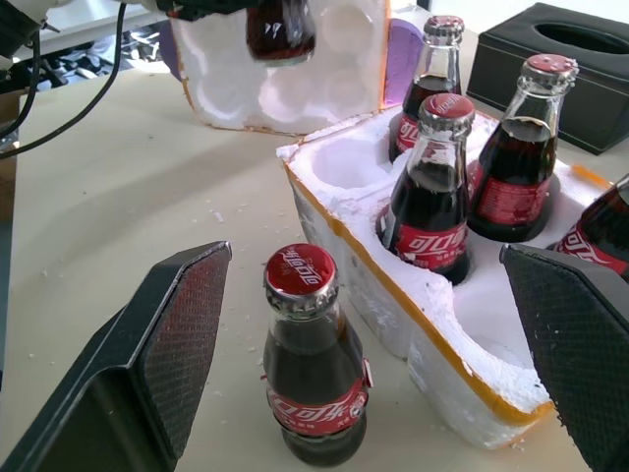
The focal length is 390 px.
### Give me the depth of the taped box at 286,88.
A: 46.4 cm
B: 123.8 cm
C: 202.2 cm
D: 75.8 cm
A

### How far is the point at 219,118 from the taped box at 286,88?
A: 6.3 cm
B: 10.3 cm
B

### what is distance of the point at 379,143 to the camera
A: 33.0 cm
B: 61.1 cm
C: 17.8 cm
A

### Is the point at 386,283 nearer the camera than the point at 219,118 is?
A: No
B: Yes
B

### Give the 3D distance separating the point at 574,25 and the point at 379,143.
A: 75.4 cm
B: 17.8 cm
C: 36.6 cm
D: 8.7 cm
C

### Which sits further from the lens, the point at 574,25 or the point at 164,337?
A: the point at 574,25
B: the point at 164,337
A

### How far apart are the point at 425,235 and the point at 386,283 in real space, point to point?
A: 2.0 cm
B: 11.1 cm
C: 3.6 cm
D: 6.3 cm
C

